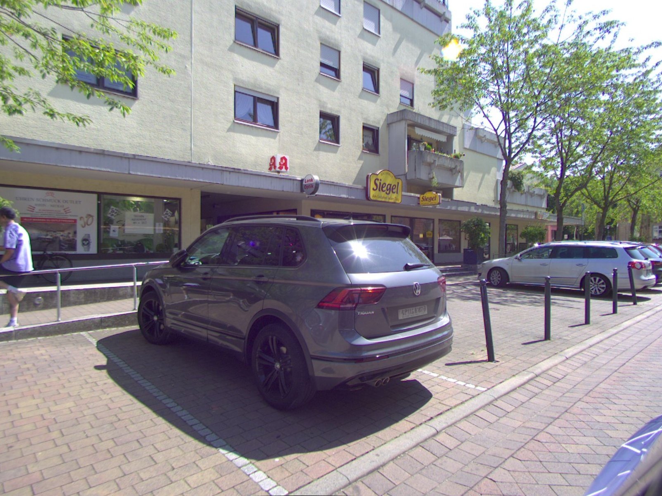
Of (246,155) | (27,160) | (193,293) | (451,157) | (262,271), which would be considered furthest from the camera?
(451,157)

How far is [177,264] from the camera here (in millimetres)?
4839

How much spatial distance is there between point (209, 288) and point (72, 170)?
7547mm

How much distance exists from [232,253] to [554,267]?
11.3 metres

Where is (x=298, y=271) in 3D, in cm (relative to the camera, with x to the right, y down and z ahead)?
(-28, 19, 347)

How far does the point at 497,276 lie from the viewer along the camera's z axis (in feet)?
45.5

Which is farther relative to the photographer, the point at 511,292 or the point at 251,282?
the point at 511,292

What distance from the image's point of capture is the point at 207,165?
11059 mm

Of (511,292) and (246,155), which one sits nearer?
(511,292)

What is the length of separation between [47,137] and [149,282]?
24.9 feet

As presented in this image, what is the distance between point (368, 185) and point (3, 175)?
439 inches

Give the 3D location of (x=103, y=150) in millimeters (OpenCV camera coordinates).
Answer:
(-6372, -2636, 11079)

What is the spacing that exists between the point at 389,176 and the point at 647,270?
331 inches

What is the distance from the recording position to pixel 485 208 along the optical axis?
72.5ft

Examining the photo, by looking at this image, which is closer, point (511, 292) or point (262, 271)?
point (262, 271)

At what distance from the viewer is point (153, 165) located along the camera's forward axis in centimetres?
1005

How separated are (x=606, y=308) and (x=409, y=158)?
1137cm

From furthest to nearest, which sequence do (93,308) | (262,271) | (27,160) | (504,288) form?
(504,288)
(27,160)
(93,308)
(262,271)

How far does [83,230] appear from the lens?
10.8m

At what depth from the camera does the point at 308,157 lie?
53.7ft

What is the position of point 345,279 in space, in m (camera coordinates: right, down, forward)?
(0.11, 0.23, 3.20)

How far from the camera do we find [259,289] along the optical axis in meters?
3.72

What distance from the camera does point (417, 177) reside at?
1879 cm
